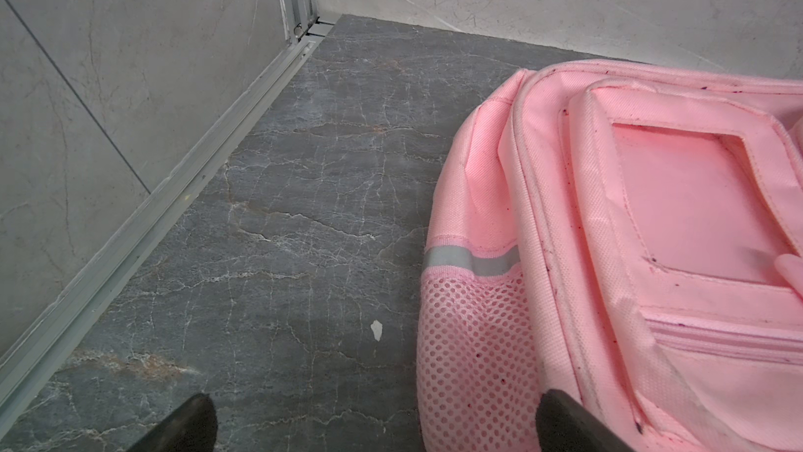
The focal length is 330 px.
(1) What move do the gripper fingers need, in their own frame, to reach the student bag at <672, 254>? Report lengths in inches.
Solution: Right: 5.3 inches, then up: 0.5 inches, then forward: 2.5 inches
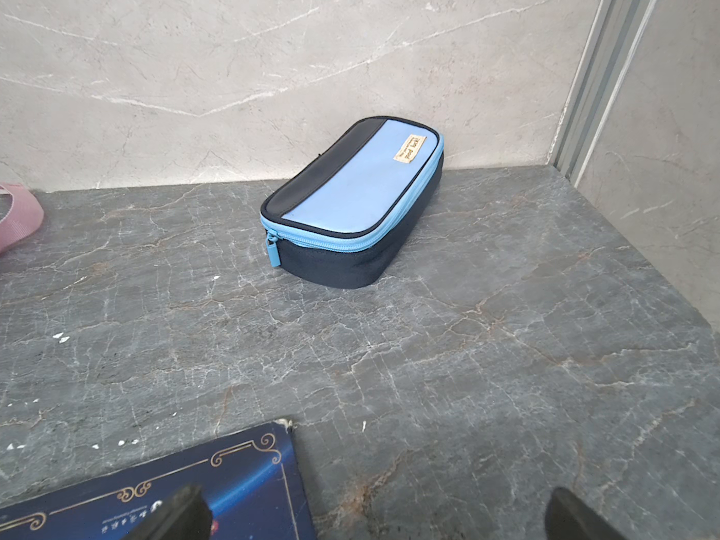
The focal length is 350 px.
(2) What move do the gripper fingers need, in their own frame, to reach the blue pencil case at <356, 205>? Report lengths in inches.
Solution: Left: 0.5 inches, then up: 1.1 inches, then forward: 8.9 inches
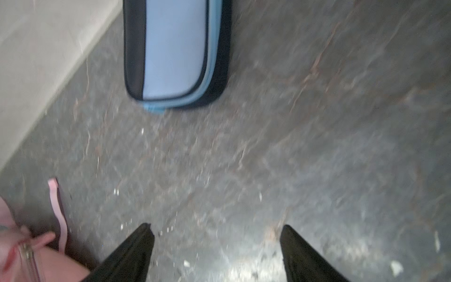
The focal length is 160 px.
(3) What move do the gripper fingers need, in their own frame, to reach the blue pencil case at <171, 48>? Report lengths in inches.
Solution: Left: 1.6 inches, then up: 3.6 inches, then forward: 4.2 inches
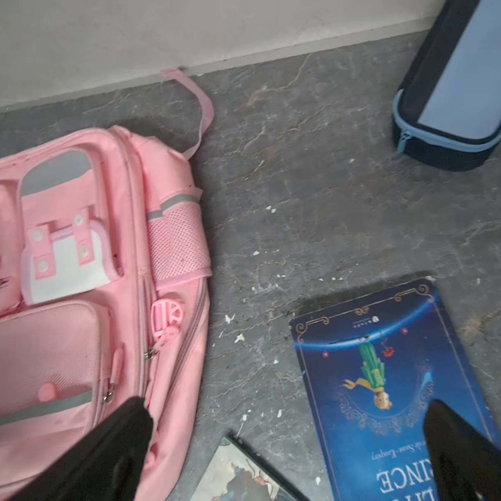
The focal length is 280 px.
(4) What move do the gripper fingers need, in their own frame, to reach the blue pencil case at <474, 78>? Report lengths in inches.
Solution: Right: 7.5 inches, then up: 4.1 inches, then forward: 10.0 inches
